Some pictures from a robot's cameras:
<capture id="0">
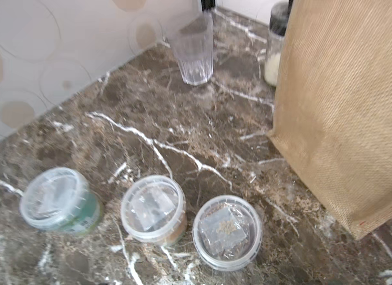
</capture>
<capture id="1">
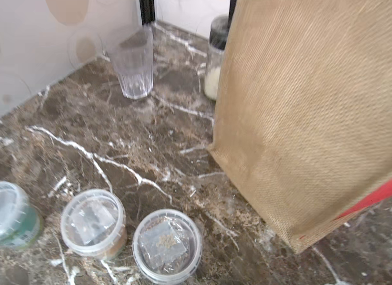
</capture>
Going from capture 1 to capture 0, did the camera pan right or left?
left
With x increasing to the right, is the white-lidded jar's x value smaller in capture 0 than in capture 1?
no
